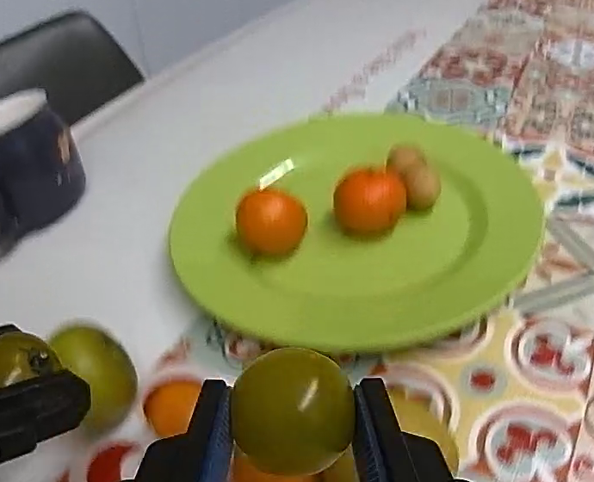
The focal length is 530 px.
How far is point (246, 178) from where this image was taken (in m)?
0.350

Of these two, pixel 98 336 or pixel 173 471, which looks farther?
pixel 98 336

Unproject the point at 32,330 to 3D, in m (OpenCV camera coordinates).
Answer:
(-0.158, 0.053, 0.287)

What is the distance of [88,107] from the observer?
56.1 cm

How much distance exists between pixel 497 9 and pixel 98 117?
54.4 cm

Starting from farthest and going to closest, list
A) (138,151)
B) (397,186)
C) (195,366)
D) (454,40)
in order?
(454,40), (138,151), (397,186), (195,366)

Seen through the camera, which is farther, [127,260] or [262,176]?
[262,176]

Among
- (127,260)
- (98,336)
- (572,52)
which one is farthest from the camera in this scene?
(572,52)

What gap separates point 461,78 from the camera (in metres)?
0.473

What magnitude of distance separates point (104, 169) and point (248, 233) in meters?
0.206

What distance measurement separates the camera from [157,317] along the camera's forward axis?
28.2 centimetres

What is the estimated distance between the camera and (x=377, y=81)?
1.592ft

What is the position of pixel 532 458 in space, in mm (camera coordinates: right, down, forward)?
(96, 88, 188)

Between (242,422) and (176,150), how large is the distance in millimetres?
355

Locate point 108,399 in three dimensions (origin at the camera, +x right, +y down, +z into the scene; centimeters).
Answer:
(-8.0, 6.7, 20.8)

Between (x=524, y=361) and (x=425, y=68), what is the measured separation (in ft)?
1.174

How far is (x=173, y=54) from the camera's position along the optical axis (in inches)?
48.17

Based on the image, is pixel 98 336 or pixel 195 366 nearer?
pixel 98 336

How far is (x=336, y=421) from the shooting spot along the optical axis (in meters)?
0.105

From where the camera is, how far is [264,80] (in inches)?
20.61

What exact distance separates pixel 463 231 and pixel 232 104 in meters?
0.279

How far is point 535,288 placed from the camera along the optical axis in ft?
0.850

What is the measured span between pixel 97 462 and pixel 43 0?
3.229 ft
